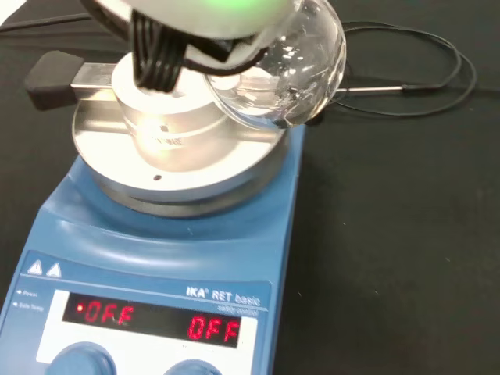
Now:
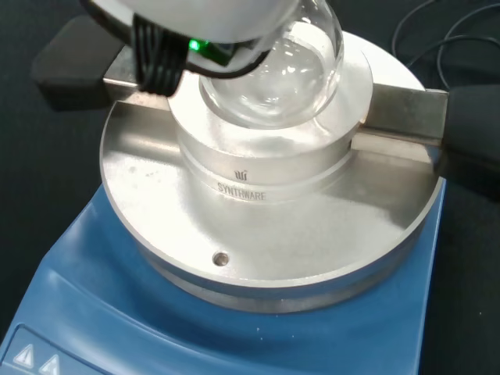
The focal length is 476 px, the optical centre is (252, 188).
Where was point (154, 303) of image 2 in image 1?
[119, 222]
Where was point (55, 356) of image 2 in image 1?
[56, 263]
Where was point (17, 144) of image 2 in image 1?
[0, 160]
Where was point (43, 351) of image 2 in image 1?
[47, 262]
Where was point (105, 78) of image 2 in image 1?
[72, 84]
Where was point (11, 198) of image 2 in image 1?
[1, 196]
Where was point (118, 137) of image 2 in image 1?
[83, 123]
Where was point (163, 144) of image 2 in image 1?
[114, 123]
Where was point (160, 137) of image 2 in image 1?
[112, 119]
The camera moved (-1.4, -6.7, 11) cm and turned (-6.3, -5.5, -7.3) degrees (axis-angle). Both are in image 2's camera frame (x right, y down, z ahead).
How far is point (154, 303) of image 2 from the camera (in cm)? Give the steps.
In image 1: (119, 222)
Lens distortion: small
Without the rotation = (119, 222) rotated by (6.3, 5.5, 7.3) degrees = (167, 156)
Shift in y = 156 − 303 = -147 px
Pixels from centre = 156 − 188 = -32 px
Depth = (focal length × move down − pixels from centre × move ahead) / shift = (476 × (-6.7) − (-32) × 11) / (-147) = (-3189.2 − (-352)) / (-147) = -2837.2 / (-147) = 19.3 cm
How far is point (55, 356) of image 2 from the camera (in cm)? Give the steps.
In image 1: (56, 263)
Lens distortion: small
Without the rotation = (56, 263) rotated by (6.3, 5.5, 7.3) degrees = (105, 187)
Shift in y = 187 − 356 = -169 px
Pixels from centre = 187 − 188 = -1 px
Depth = (focal length × move down − pixels from centre × move ahead) / shift = (476 × (-6.7) − (-1) × 11) / (-169) = (-3189.2 − (-11)) / (-169) = -3178.2 / (-169) = 18.8 cm
